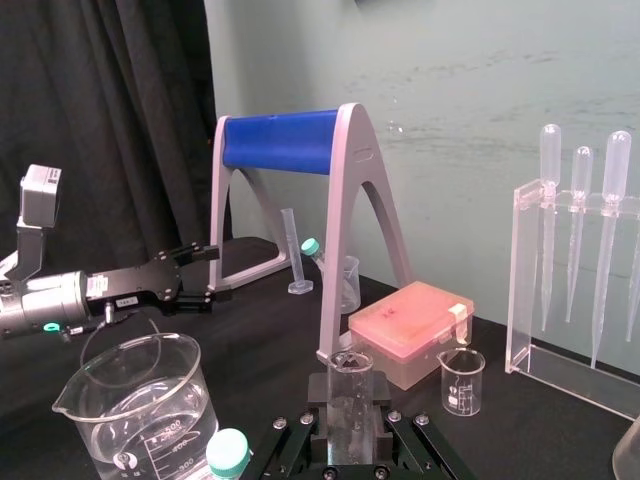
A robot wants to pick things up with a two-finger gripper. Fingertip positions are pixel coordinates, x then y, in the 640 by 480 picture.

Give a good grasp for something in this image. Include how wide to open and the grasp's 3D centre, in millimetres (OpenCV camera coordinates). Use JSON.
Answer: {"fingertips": [[427, 382], [497, 389]], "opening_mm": 61, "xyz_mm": [128, 130, 364]}

